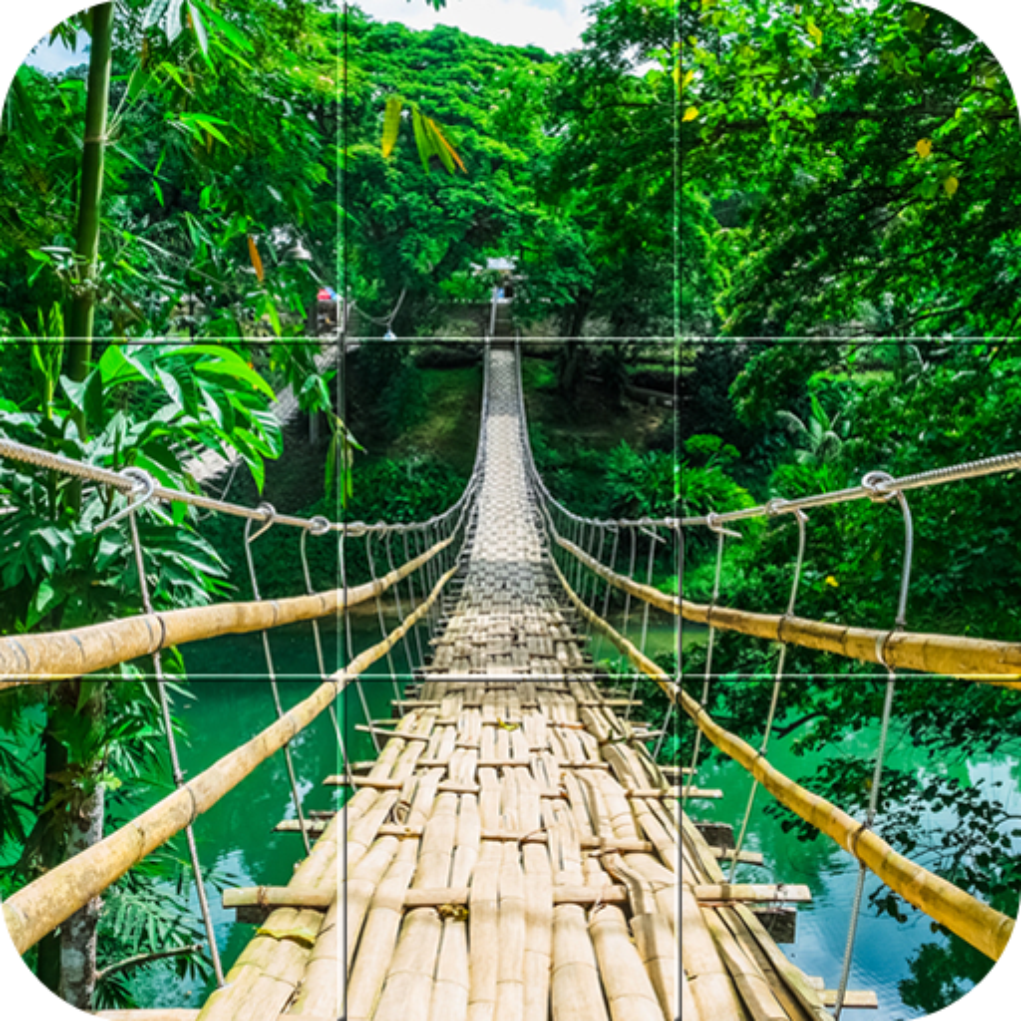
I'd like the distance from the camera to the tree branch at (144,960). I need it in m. About 4.99 m
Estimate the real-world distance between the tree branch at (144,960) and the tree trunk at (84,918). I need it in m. About 0.29 m
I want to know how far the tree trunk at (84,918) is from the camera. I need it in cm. About 502 cm
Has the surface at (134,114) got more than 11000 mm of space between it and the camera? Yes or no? No
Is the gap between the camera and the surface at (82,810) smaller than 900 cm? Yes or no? Yes
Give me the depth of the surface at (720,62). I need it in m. About 5.56 m
